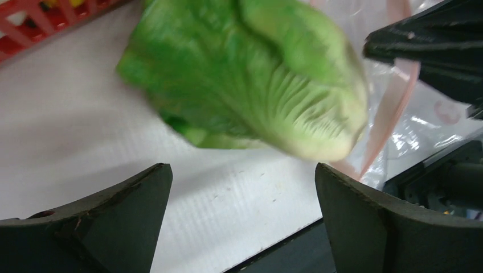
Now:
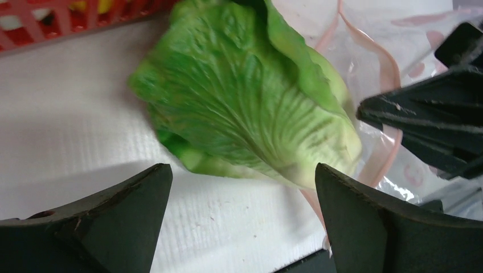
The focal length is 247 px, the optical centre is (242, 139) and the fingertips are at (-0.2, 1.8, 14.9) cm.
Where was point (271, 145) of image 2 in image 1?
[266, 123]
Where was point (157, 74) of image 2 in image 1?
[141, 62]
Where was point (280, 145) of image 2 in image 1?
[275, 122]
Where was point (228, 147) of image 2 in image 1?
[225, 125]
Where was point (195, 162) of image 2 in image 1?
[201, 138]
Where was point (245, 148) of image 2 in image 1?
[242, 125]
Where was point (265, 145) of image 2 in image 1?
[260, 123]
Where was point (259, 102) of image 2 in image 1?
[247, 82]
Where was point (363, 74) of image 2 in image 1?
[368, 9]
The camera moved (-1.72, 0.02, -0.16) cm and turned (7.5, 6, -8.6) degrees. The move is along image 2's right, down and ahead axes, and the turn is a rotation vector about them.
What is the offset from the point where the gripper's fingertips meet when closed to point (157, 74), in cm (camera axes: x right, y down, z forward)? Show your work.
In image 1: (141, 62)
Lens distortion: small
With the camera's turn undone = (141, 62) rotated by (-7.5, -6, 8.6) degrees = (124, 77)
Parallax in x = 124 − 157 = -33 px
Pixels from centre = 124 − 242 = -118 px
Depth = (focal length × move right − pixels from centre × move ahead) / parallax = (247 × (-1.72) − (-118) × (-0.16)) / (-33) = (-424.84 − 18.88) / (-33) = -443.72 / (-33) = 13.4 cm
Right of the camera = (x − centre x) × depth / focal length = (157 − 242) × 13.4 / 247 = -4.6 cm
Down from the camera = (y − centre y) × depth / focal length = (74 − 139) × 13.4 / 247 = -3.5 cm
From the fingertips = (right, down, depth) − fingertips = (-4.6, -3.5, 13.4) − (-0.2, 1.8, 14.9) = (-4.4, -5.3, -1.5) cm
Between the fingers? no
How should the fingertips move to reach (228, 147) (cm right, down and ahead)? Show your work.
In image 1: (225, 125)
Lens distortion: small
With the camera's turn undone = (225, 125) rotated by (-7.5, -6, 8.6) degrees = (199, 153)
Parallax in x = 199 − 228 = -29 px
Pixels from centre = 199 − 242 = -43 px
Depth = (focal length × move right − pixels from centre × move ahead) / parallax = (247 × (-1.72) − (-43) × (-0.16)) / (-29) = (-424.84 − 6.88) / (-29) = -431.72 / (-29) = 14.9 cm
Right of the camera = (x − centre x) × depth / focal length = (228 − 242) × 14.9 / 247 = -0.8 cm
Down from the camera = (y − centre y) × depth / focal length = (147 − 139) × 14.9 / 247 = 0.5 cm
From the fingertips = (right, down, depth) − fingertips = (-0.8, 0.5, 14.9) − (-0.2, 1.8, 14.9) = (-0.6, -1.3, 0.0) cm
Between the fingers? maybe
